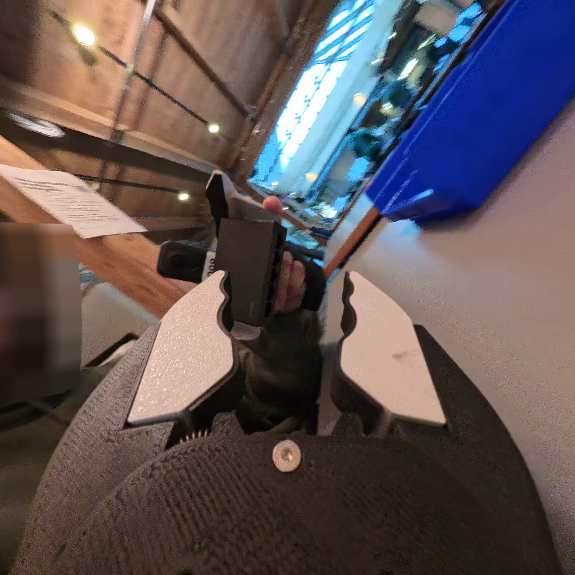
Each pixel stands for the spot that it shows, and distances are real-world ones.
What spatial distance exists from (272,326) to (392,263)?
0.746ft

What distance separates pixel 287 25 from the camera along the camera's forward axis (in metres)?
4.091

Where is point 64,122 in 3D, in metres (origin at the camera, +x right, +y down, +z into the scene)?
(-1.923, -1.425, 2.077)

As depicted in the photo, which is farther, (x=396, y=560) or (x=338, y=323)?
(x=338, y=323)

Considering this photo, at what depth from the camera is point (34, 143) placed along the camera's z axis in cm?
222.6

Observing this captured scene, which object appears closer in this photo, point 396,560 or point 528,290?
point 396,560

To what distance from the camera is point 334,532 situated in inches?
1.59

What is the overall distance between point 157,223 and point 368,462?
4.941 metres

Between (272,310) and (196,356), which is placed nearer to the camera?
(196,356)

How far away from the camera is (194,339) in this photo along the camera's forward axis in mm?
83

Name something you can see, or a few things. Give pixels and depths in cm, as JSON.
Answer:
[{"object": "blue bin", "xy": [466, 140], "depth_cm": 24.8}, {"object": "switch", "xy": [249, 264], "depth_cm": 19.3}]

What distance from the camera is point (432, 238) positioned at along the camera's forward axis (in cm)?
32.3

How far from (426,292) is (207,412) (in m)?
0.253

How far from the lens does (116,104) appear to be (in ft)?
8.650

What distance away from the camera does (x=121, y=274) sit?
2.986 feet

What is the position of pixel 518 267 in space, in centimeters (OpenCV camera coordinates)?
(16.1, -1.4, 16.8)

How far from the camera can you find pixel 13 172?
872 mm

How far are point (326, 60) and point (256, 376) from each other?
6.636 meters
